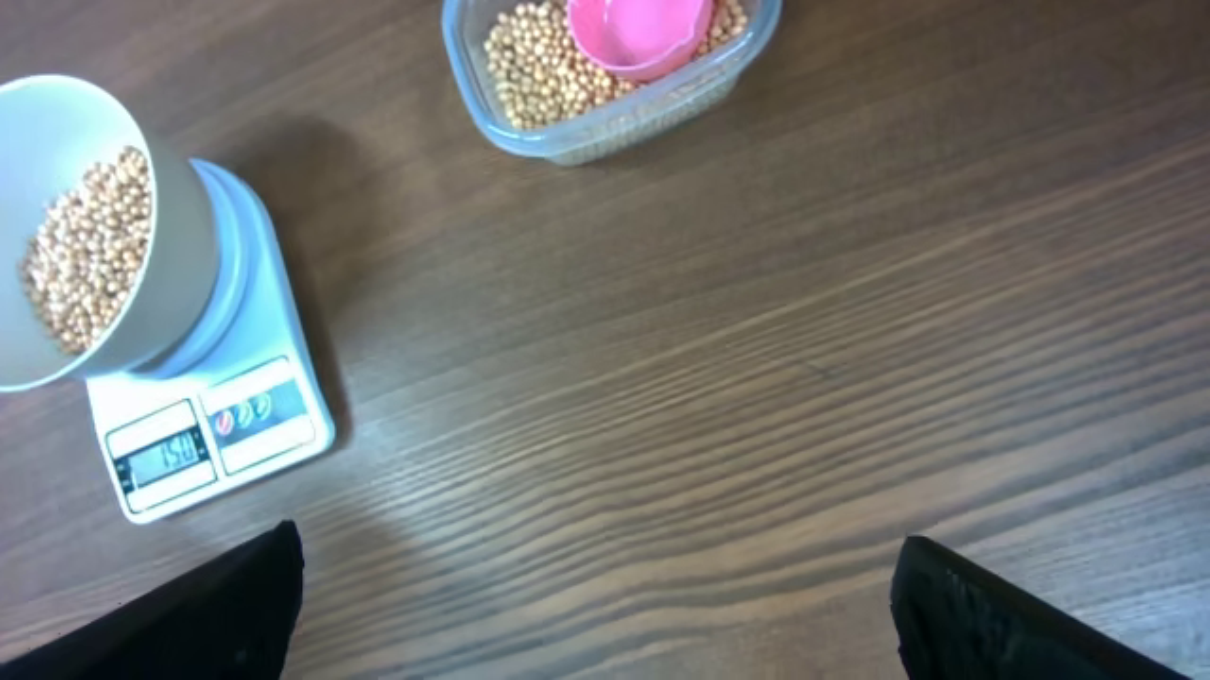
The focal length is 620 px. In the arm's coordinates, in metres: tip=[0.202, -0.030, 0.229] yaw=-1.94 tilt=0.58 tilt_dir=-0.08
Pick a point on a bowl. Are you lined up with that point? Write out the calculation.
Bowl: pixel (69, 125)
Going straight down, the gripper lands at: (682, 460)
Error right in the picture ≈ -0.349 m
Error up in the picture ≈ 0.188 m
Picture right, in the arm's axes = (cos(yaw), sin(yaw)) = (cos(-1.94), sin(-1.94)) = (-0.361, -0.933)
Picture up, in the arm's axes = (-sin(yaw), cos(yaw)) = (0.933, -0.361)
Move = error right * picture right + error up * picture up = -0.349 * (-0.361, -0.933) + 0.188 * (0.933, -0.361) = (0.301, 0.258) m
Goal = tip + move = (0.202, -0.030) + (0.301, 0.258) = (0.503, 0.228) m
Length of the move = sqrt(0.301^2 + 0.258^2) = 0.396 m
Lined up (within 0.02 m)? 0.396 >= 0.02, so no
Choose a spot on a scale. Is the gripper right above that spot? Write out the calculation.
Scale: pixel (212, 416)
Going straight down, the gripper lands at: (682, 460)
Error right in the picture ≈ -0.286 m
Error up in the picture ≈ 0.020 m
Picture right, in the arm's axes = (cos(yaw), sin(yaw)) = (cos(-1.94), sin(-1.94)) = (-0.361, -0.933)
Picture up, in the arm's axes = (-sin(yaw), cos(yaw)) = (0.933, -0.361)
Move = error right * picture right + error up * picture up = -0.286 * (-0.361, -0.933) + 0.020 * (0.933, -0.361) = (0.122, 0.260) m
Goal = tip + move = (0.202, -0.030) + (0.122, 0.260) = (0.324, 0.230) m
Length of the move = sqrt(0.122^2 + 0.260^2) = 0.287 m
Lined up (within 0.02 m)? 0.287 >= 0.02, so no
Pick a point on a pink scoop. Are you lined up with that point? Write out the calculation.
Pink scoop: pixel (639, 36)
Going straight down, the gripper lands at: (682, 460)
Error right in the picture ≈ -0.020 m
Error up in the picture ≈ 0.225 m
Picture right, in the arm's axes = (cos(yaw), sin(yaw)) = (cos(-1.94), sin(-1.94)) = (-0.361, -0.933)
Picture up, in the arm's axes = (-sin(yaw), cos(yaw)) = (0.933, -0.361)
Move = error right * picture right + error up * picture up = -0.020 * (-0.361, -0.933) + 0.225 * (0.933, -0.361) = (0.217, -0.063) m
Goal = tip + move = (0.202, -0.030) + (0.217, -0.063) = (0.419, -0.093) m
Length of the move = sqrt(0.217^2 + (-0.063)^2) = 0.226 m
Lined up (within 0.02 m)? 0.226 >= 0.02, so no
